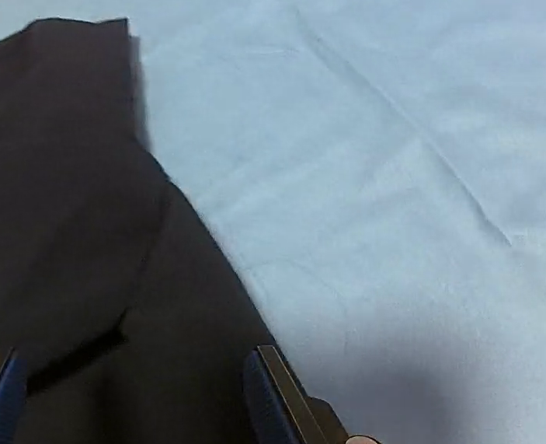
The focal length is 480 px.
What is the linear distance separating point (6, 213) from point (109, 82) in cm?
9.5

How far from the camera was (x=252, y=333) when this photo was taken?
5.99 inches

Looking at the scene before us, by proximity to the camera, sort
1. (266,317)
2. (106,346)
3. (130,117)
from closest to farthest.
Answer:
(106,346)
(266,317)
(130,117)

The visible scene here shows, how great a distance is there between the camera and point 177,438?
0.13 metres

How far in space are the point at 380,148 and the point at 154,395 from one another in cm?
13.6

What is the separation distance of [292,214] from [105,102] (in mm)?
105

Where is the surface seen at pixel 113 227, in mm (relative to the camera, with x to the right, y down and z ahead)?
(-57, 2, 165)

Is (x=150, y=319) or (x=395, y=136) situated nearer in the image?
(x=150, y=319)

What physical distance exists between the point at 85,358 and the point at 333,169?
124 mm

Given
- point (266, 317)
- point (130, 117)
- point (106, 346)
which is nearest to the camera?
point (106, 346)

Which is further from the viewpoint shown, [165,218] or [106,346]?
[165,218]

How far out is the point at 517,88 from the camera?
216 millimetres

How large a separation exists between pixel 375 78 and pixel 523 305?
12.8cm

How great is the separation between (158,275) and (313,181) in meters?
0.08

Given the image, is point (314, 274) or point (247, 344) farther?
point (314, 274)

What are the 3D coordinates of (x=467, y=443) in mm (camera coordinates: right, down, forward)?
(68, 69, 136)

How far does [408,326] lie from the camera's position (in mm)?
161

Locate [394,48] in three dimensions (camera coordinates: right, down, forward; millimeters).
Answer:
(69, -90, 241)

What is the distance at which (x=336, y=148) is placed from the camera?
20.9cm

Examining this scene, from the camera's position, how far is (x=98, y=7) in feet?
1.04

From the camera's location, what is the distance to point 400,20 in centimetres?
25.4

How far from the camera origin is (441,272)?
17.1 centimetres

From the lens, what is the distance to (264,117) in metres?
0.22
